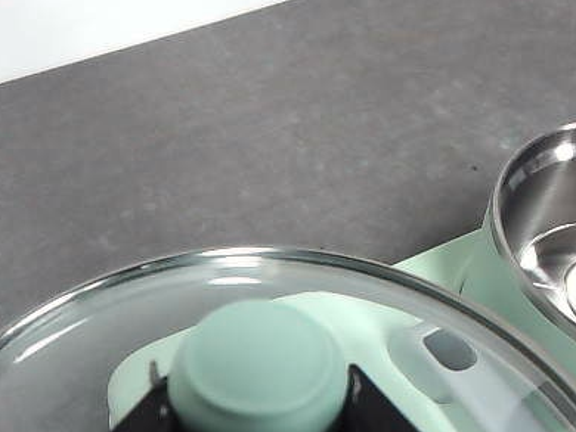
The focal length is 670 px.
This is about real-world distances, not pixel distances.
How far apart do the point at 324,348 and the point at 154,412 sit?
0.028m

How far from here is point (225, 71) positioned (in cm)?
62.1

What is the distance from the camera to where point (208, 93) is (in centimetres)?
59.9

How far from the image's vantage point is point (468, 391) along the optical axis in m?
0.164

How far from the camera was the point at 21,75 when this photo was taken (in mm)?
608

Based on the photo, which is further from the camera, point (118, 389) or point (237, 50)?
point (237, 50)

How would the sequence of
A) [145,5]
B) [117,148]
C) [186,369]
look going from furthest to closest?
[145,5], [117,148], [186,369]

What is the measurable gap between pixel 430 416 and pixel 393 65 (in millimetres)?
507

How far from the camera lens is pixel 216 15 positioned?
670 millimetres

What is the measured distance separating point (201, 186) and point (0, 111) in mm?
203

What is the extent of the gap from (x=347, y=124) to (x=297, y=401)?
1.609 feet

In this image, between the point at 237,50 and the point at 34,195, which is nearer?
the point at 34,195

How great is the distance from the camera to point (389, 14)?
68.6 centimetres

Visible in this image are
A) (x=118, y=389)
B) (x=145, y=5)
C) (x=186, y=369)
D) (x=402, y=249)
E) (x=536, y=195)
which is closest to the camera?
(x=186, y=369)

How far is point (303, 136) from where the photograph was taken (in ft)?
1.847

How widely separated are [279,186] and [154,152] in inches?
4.33

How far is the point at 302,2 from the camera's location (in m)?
0.700

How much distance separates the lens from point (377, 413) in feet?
0.324

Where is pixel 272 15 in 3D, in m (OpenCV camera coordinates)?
(-0.016, -0.203, 0.684)

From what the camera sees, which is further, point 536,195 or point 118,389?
point 536,195

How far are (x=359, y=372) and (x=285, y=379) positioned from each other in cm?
1.8

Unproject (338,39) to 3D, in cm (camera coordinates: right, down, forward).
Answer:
(4.9, -17.2, 65.7)

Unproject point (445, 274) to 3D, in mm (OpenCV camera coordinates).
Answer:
(100, 38, 433)
